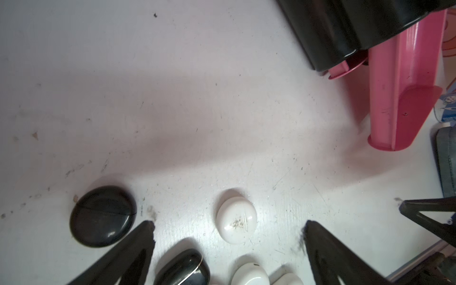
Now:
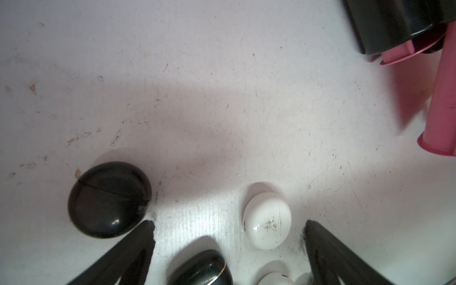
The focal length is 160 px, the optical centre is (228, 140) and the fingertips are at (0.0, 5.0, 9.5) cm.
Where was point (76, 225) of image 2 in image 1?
[77, 239]
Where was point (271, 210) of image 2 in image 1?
[237, 211]
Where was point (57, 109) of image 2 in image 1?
[55, 149]
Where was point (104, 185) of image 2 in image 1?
[97, 205]
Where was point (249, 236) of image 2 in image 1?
[222, 234]
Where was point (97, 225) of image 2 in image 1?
[94, 237]
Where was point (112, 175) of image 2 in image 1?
[103, 197]
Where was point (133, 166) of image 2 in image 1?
[120, 188]
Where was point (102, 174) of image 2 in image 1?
[96, 197]
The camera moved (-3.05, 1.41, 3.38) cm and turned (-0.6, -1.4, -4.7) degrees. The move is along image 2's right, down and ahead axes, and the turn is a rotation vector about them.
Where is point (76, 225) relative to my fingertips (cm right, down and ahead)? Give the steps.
In image 1: (77, 239)
Lens distortion: small
Corrected for the turn = (77, 239) rotated by (0.6, 1.4, 4.7) degrees = (78, 222)
Shift in y = 222 − 225 = -3 px, too small to triangulate
Depth by eye ≈ 10.4 cm
Right of the camera ≈ -9.9 cm
Down from the camera ≈ 5.2 cm
Offset = (right, down, depth) − fingertips = (-9.9, 5.2, 10.4) − (0.0, 5.0, 9.5) = (-9.9, 0.2, 0.9) cm
Would closing now pinch that exact spot? no
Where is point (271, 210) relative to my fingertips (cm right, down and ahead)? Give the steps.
In image 1: (237, 211)
Lens distortion: small
Corrected for the turn = (237, 211) rotated by (0.6, 1.4, 4.7) degrees = (235, 210)
Shift in x = 235 − 271 = -36 px
Pixels from centre = 235 − 228 = 7 px
Depth = (focal length × move right − pixels from centre × move ahead) / shift = (160 × (-3.05) − 7 × 3.38) / (-36) = (-488 − 23.66) / (-36) = -511.66 / (-36) = 14.2 cm
Right of the camera ≈ 3.8 cm
Down from the camera ≈ 5.9 cm
Offset = (right, down, depth) − fingertips = (3.8, 5.9, 14.2) − (0.0, 5.0, 9.5) = (3.8, 0.9, 4.7) cm
Would closing now pinch that exact spot? no
